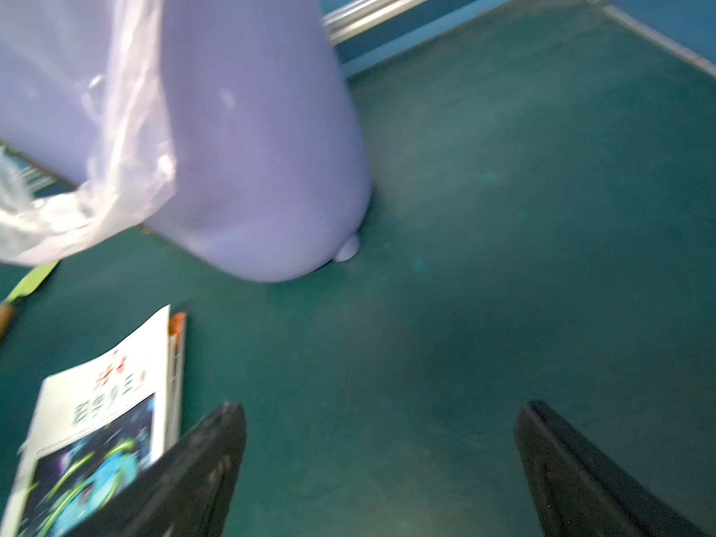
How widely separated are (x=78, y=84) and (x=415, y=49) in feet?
1.66

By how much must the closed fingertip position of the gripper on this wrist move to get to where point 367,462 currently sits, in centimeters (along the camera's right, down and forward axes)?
(0.2, 9.2, 14.0)

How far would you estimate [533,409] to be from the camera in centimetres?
8.9

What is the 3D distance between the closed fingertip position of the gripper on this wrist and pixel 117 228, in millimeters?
148

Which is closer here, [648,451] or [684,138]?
[648,451]

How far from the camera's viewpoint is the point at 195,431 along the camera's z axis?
0.287 ft

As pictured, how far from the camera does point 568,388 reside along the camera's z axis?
21.2cm

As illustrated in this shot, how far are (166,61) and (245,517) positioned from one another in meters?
0.29

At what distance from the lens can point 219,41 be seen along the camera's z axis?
14.6 cm

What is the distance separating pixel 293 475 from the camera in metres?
0.25

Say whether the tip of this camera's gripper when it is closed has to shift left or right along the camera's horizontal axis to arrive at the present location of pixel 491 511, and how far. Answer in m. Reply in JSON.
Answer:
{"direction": "right", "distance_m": 0.081}

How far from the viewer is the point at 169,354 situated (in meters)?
0.34

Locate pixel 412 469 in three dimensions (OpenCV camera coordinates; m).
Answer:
(0.040, 0.137, 0.224)

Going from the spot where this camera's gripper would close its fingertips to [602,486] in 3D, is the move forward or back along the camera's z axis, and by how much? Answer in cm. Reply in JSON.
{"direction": "back", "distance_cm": 3.3}

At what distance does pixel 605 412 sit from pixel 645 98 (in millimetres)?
306

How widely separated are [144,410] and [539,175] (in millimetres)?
457

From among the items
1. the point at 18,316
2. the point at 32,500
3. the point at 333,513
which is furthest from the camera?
the point at 18,316

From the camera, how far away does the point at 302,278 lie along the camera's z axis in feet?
1.13

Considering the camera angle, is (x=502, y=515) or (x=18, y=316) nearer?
(x=502, y=515)

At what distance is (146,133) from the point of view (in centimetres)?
13.8

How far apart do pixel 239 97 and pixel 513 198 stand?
0.856 feet

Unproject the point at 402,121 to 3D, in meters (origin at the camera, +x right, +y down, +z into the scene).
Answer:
(0.063, -0.194, 0.416)

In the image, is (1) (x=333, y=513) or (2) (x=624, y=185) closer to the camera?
(1) (x=333, y=513)

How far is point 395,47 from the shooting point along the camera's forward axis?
502mm

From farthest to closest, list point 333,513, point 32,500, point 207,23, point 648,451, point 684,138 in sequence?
point 32,500 → point 684,138 → point 333,513 → point 648,451 → point 207,23

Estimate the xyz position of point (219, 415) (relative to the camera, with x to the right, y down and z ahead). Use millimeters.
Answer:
(-42, 42, 96)

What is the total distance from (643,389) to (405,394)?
0.16 meters
